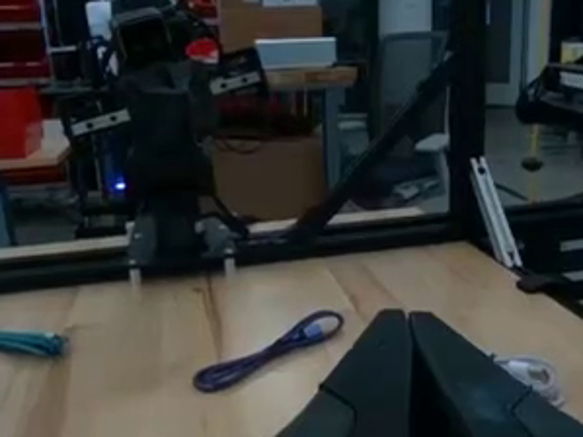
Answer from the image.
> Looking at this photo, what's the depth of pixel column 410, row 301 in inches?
Around 25.1 inches.
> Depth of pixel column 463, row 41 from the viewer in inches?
Roughly 28.8 inches from the viewpoint.
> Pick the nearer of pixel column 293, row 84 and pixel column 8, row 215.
Pixel column 293, row 84 is closest.
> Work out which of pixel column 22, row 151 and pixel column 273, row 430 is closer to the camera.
Pixel column 273, row 430 is nearer the lens.
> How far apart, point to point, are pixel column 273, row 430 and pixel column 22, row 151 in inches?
roughly 78.0 inches
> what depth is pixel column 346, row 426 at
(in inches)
I'd estimate 2.6 inches.
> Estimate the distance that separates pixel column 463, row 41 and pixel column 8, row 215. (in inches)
Around 90.0 inches.
